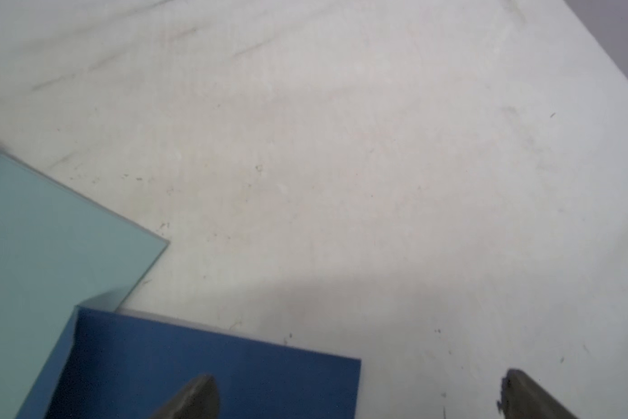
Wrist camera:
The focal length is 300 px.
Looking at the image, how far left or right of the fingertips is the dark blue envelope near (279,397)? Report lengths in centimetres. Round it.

3 cm left.

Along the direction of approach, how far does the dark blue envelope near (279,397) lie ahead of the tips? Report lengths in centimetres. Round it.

~1 cm.

